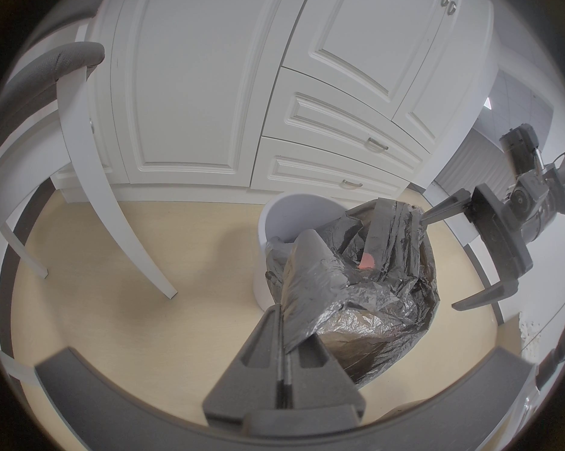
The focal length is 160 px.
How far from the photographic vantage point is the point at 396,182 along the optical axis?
2.136 ft

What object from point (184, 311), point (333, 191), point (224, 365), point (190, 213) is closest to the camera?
point (224, 365)

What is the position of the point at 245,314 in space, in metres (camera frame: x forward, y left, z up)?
(0.335, 0.090, -0.213)

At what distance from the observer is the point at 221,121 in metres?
0.329

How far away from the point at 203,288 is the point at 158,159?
37.5 centimetres

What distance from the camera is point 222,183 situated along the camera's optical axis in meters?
0.472

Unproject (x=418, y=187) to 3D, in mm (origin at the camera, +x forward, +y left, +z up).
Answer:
(1664, -1844, 529)

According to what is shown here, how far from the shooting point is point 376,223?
0.202m

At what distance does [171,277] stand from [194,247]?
0.342ft

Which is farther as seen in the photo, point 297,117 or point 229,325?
point 297,117

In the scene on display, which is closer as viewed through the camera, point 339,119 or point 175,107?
point 175,107

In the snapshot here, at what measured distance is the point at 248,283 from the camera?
390mm

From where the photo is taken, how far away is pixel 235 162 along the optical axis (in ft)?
1.407

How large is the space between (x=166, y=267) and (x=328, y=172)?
58.5 centimetres

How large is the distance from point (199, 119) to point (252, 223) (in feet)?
1.140

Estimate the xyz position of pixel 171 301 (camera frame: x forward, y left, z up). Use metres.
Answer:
(0.298, 0.264, -0.178)

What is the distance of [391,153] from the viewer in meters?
0.506

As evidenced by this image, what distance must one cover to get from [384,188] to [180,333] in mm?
927

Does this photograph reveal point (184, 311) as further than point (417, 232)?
Yes

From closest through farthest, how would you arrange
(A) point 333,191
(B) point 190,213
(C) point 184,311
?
(C) point 184,311
(B) point 190,213
(A) point 333,191

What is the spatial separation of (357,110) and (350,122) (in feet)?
0.135

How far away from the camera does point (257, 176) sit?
1.580 feet

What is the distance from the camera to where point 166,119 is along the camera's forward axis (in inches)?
10.98
